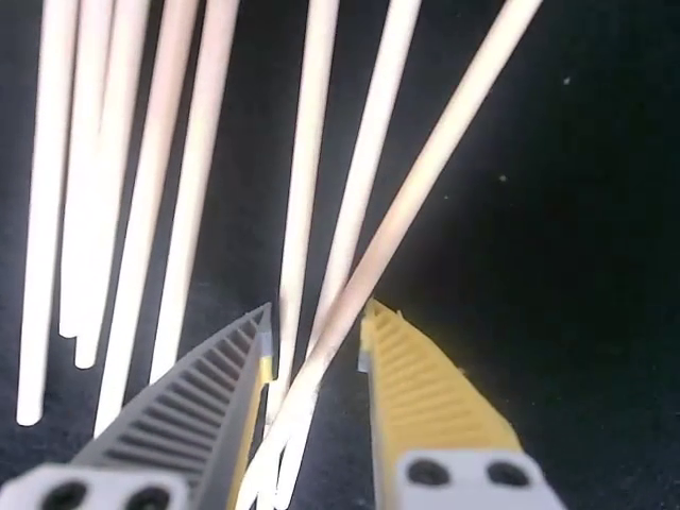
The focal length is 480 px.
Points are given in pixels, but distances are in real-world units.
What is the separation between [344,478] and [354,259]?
0.247 ft

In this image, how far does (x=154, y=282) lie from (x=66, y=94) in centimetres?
5.2

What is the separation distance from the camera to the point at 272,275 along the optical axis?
0.434ft

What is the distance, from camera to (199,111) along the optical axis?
0.12m

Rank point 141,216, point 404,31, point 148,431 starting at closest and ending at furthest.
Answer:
1. point 148,431
2. point 404,31
3. point 141,216

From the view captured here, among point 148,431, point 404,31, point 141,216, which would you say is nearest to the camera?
point 148,431

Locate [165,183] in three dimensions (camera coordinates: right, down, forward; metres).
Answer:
(-0.042, -0.017, 0.125)

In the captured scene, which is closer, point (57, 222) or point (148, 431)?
point (148, 431)

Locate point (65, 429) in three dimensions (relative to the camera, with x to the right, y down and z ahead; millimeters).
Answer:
(-85, 59, 157)

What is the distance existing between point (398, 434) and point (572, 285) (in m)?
0.07

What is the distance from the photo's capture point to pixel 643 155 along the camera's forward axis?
11.5 centimetres

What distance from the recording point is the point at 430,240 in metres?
0.12

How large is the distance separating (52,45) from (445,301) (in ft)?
0.38

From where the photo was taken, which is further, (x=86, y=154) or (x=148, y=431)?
(x=86, y=154)

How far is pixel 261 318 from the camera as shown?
12.3 cm

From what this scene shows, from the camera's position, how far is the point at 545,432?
14.5 cm

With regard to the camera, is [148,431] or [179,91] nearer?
[148,431]

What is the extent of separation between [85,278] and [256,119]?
0.07 metres

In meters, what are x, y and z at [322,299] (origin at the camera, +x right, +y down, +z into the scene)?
(-0.002, 0.014, 0.131)

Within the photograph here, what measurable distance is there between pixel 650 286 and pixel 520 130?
56 mm

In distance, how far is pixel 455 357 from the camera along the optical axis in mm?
136

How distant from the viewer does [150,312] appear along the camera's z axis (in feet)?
0.46

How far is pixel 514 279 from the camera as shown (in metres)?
0.13
